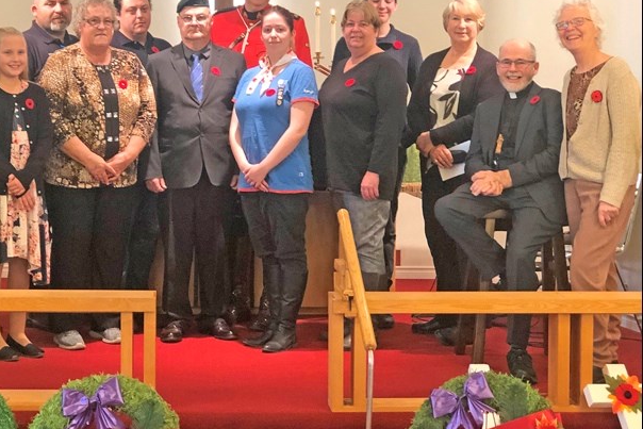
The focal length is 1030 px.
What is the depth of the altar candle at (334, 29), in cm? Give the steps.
Endpoints: (332, 8), (332, 56)
True size ~ 25.4 cm
Size in the image = 56 - 8 = 48 px
Depth = focal length * true size / size in the image = 1030 * 25.4 / 48 = 545.0 cm
